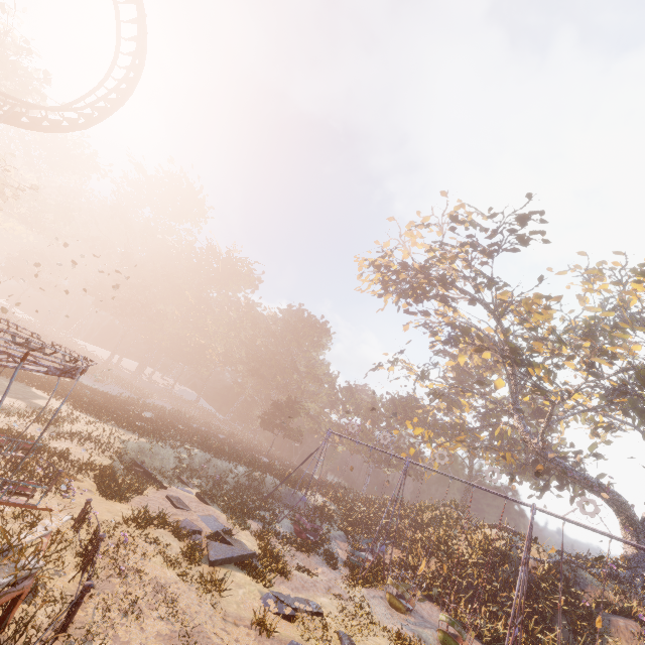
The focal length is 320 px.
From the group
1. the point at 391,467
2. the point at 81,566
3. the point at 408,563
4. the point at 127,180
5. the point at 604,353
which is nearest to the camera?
the point at 81,566

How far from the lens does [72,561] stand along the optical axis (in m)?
7.25

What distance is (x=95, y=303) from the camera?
5488 cm

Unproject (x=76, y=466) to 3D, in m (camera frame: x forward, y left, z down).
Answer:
(12.30, 9.40, 5.48)

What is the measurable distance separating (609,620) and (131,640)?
73.2 feet

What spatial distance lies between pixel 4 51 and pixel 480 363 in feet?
195

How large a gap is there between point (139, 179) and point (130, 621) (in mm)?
74865

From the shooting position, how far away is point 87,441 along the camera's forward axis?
15703 mm

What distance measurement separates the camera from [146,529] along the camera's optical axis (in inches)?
405

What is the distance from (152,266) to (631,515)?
73008 millimetres

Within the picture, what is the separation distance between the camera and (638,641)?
15.2m

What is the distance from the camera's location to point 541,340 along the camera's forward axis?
965 inches

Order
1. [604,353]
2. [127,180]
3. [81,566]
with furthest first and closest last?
[127,180] → [604,353] → [81,566]

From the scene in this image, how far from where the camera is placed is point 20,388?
19547 millimetres

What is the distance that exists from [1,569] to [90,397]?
25.6 meters

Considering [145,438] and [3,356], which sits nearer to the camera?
[145,438]

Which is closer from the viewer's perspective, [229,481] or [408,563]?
[408,563]

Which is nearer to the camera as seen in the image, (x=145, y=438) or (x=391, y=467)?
(x=145, y=438)

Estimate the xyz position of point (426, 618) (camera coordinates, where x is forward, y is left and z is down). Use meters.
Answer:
(15.16, -4.90, 13.90)

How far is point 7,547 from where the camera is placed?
5.45 meters

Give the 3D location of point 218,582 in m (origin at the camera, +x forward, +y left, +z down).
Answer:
(9.56, 3.09, 7.69)

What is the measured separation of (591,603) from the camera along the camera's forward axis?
52.5ft

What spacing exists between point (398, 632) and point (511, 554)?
1149 cm
